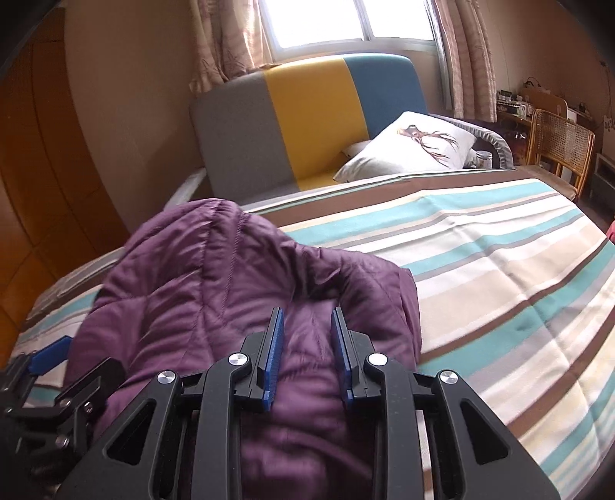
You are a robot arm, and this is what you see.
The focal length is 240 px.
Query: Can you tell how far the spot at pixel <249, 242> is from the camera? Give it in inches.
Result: 6.2 inches
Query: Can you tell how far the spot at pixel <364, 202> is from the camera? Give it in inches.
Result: 12.8 inches
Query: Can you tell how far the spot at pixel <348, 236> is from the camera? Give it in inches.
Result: 10.7 inches
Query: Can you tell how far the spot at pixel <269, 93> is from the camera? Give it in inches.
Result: 32.9 inches
